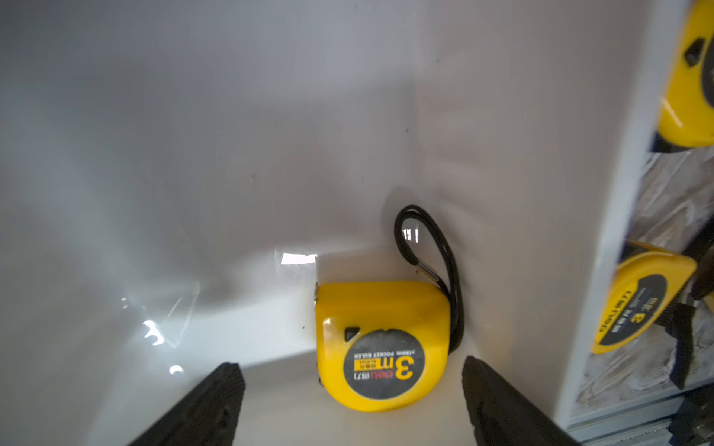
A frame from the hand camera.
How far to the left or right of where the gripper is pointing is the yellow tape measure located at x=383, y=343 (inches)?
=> 0.5 inches to the right.
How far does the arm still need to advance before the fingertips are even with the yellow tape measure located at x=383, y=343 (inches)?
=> Approx. 0.4 inches.
